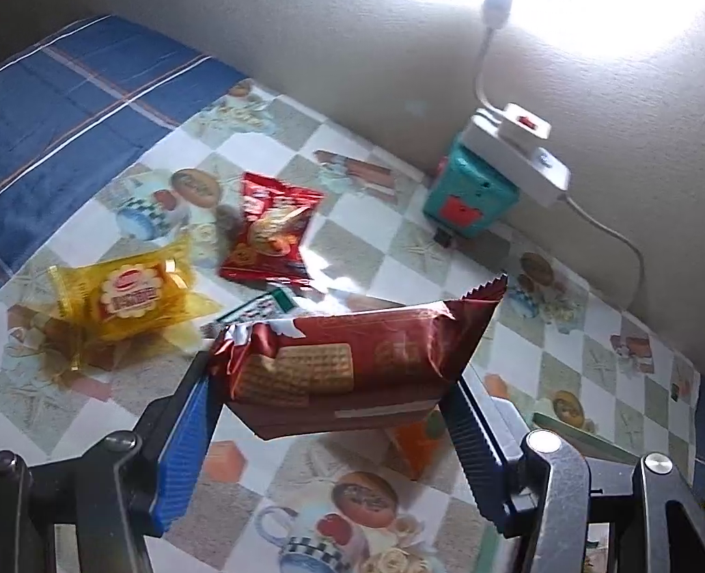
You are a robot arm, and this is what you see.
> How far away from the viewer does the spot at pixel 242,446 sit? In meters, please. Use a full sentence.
The distance between the lens and the spot at pixel 242,446 is 0.268 m.
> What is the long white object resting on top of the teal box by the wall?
A power strip
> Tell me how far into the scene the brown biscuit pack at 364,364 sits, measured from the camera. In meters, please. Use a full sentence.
The brown biscuit pack at 364,364 appears at a camera distance of 0.095 m.
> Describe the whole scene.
A gripper with blue-lined jaws holds a red-brown packet above a table with a patterned, checkered covering. A yellow packet, a red packet and a few other small items lie on the table. A teal box with a white power strip on it stands by a pale wall, and blue striped fabric is at the upper left.
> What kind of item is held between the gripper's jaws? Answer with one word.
Packet
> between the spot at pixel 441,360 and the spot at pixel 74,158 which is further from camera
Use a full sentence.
In this photo, of the spot at pixel 441,360 and the spot at pixel 74,158, the more distant one is the spot at pixel 74,158.
